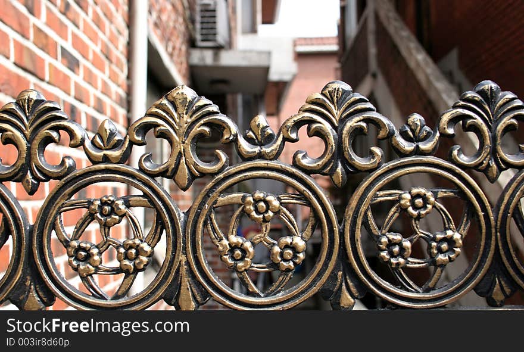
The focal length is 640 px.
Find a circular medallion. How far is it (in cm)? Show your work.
Location: (265, 238)
Edges: (187, 243), (337, 230)
Apparent span = sqrt((337 - 187)^2 + (243 - 230)^2) = 151 px
Actual span ≈ 14.0 cm
Distance from the camera = focal length * actual span / apparent span = 640 * 14.0 / 151 = 59.3 cm
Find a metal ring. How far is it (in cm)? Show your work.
Location: (315, 207)
Edges: (188, 250), (336, 221)
Apparent span = sqrt((336 - 188)^2 + (250 - 221)^2) = 151 px
Actual span ≈ 14.0 cm
Distance from the camera = focal length * actual span / apparent span = 640 * 14.0 / 151 = 59.3 cm
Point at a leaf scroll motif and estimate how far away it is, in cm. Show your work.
Location: (338, 131)
Edges: (317, 93), (358, 171)
Apparent span = sqrt((358 - 317)^2 + (171 - 93)^2) = 88 px
Actual span ≈ 8.3 cm
Distance from the camera = focal length * actual span / apparent span = 640 * 8.3 / 88 = 60.4 cm
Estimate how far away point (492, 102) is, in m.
0.604
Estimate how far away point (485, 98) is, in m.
0.605
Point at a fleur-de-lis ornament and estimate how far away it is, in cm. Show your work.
Location: (183, 136)
Edges: (177, 184), (190, 88)
Apparent span = sqrt((190 - 177)^2 + (184 - 88)^2) = 97 px
Actual span ≈ 9.0 cm
Distance from the camera = focal length * actual span / apparent span = 640 * 9.0 / 97 = 59.4 cm
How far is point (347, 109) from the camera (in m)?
0.598
